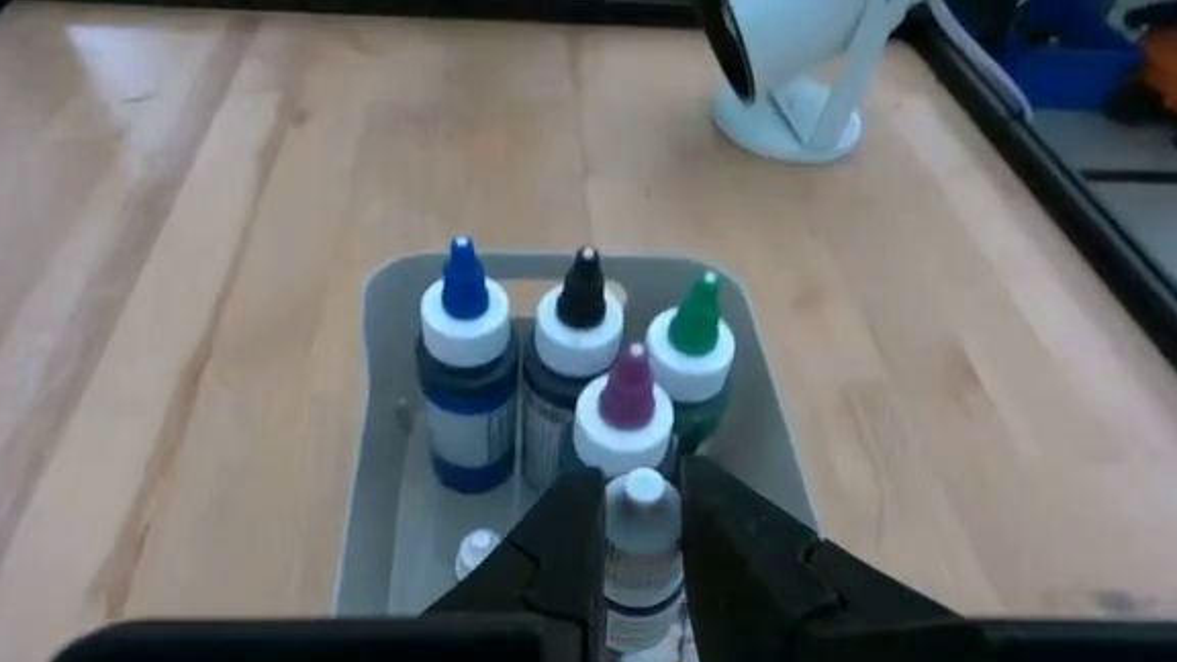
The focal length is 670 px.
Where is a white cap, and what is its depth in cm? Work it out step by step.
Location: (579, 352)
Opposite edges: (537, 328), (622, 334)
Apparent size = sqrt((622 - 537)**2 + (334 - 328)**2) = 85 px
True size ~ 2.6 cm
Depth = focal length * true size / apparent size = 670 * 2.6 / 85 = 20.5 cm
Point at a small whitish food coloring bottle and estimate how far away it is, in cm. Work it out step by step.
Location: (464, 342)
Opposite edges: (417, 365), (518, 365)
Apparent size = 518 - 417 = 101 px
True size ~ 3.2 cm
Depth = focal length * true size / apparent size = 670 * 3.2 / 101 = 21.2 cm
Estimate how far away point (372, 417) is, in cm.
23.3
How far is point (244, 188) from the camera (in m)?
0.385
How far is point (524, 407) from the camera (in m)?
0.232
